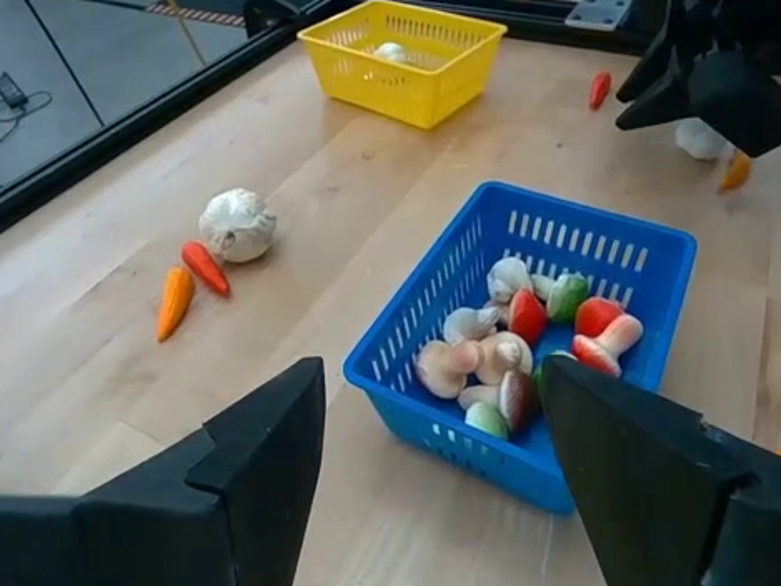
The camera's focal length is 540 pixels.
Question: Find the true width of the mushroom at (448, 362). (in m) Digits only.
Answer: 0.027

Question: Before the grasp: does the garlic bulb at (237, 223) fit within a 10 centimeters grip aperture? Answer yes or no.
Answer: yes

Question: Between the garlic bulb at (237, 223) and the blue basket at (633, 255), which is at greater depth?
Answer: garlic bulb

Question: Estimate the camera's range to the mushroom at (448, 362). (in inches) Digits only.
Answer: 10.2

